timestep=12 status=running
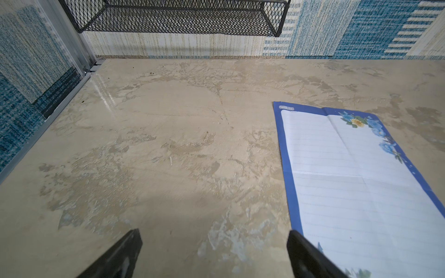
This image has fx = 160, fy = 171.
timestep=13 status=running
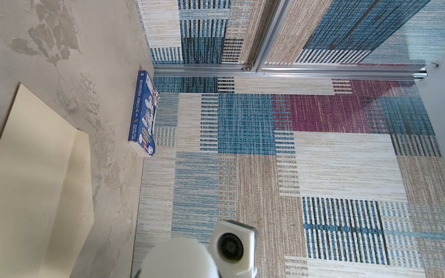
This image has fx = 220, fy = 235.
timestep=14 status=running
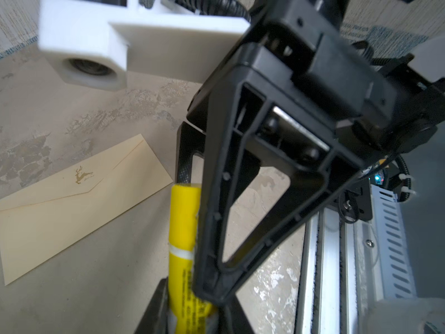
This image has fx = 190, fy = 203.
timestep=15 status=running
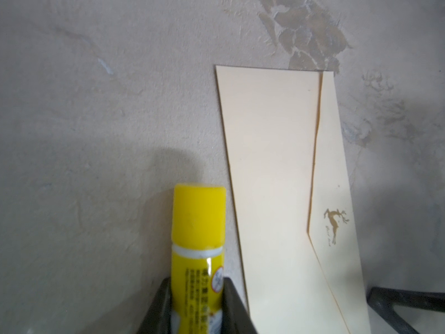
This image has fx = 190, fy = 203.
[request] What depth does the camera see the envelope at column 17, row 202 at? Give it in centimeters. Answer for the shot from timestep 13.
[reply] Depth: 17.9 cm.
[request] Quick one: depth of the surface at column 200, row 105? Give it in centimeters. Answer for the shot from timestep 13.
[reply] Roughly 81.4 cm from the viewpoint.
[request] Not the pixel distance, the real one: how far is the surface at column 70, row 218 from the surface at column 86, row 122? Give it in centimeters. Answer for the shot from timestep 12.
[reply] Somewhere around 13.5 cm.
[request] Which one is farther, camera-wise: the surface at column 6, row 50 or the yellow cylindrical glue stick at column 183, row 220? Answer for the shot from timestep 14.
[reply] The farther one is the surface at column 6, row 50.
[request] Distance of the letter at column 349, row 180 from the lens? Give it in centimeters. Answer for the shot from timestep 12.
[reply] Maybe 18.4 cm.
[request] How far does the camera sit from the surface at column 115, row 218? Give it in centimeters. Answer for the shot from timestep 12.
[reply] That's 15.4 cm.
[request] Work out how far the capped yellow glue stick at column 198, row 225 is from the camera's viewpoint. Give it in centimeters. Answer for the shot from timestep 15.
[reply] Estimated at 7.9 cm.
